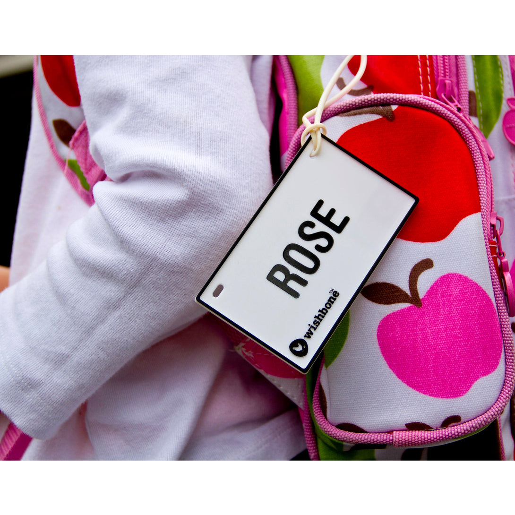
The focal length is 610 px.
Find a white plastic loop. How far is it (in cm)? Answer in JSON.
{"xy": [327, 103], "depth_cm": 28.6}
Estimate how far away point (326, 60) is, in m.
0.316
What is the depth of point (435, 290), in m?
0.281
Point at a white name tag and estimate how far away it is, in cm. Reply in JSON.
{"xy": [307, 252], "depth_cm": 26.9}
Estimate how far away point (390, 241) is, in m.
0.276
